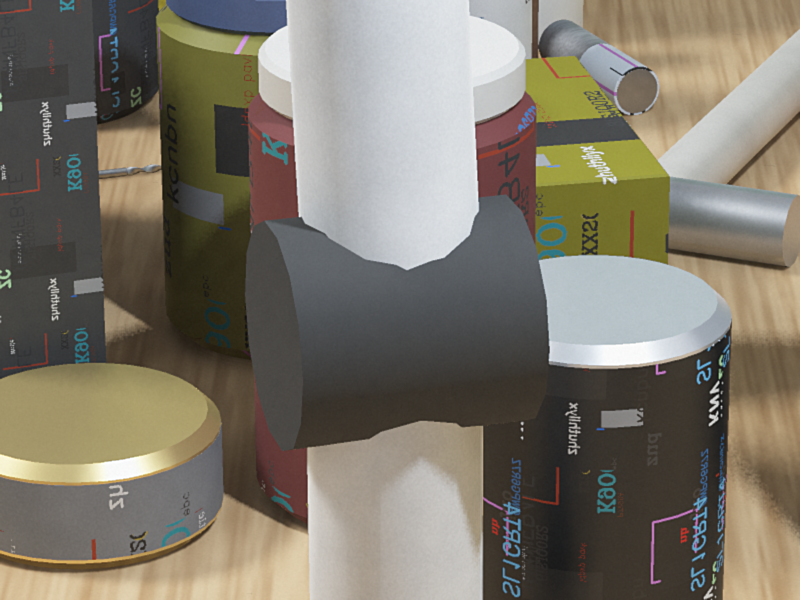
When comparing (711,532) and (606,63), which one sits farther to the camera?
(606,63)

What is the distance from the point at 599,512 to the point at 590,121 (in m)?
0.281

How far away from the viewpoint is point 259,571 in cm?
107.4

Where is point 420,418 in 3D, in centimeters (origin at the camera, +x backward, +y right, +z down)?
(-86.6, 0.5, 2.9)

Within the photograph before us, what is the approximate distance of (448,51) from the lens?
0.851m

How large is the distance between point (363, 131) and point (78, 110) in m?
0.285

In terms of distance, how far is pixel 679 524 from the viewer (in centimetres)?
97.6

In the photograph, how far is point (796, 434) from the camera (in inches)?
45.83

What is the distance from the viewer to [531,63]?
4.200 feet

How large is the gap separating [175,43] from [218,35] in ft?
0.059

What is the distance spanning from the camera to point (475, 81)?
104.5 cm

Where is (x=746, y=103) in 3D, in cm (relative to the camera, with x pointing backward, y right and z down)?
(-139.4, 13.6, -7.7)

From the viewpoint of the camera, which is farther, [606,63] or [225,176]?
[606,63]

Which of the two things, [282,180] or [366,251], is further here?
[282,180]

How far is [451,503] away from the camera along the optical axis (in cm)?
88.0

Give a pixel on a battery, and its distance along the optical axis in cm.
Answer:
[604,66], 146.0 cm

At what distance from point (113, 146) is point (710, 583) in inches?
19.52

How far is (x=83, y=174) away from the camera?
1125 millimetres
